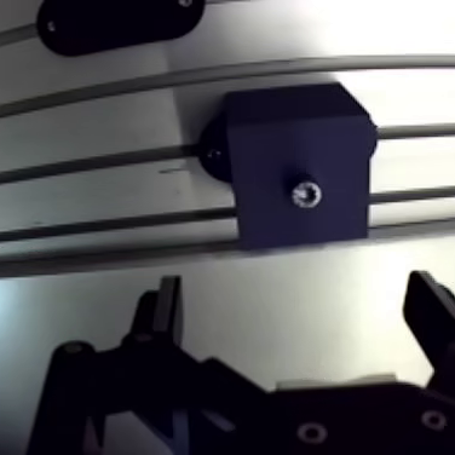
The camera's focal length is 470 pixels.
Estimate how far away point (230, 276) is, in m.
0.35
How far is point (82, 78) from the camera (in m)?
0.28
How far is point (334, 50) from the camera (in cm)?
26.8
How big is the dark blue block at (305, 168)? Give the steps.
Actual span ≈ 9.3 cm
Edge pixels: (297, 87), (313, 244)
Apparent span = √((313 - 297)² + (244 - 87)²) = 158 px
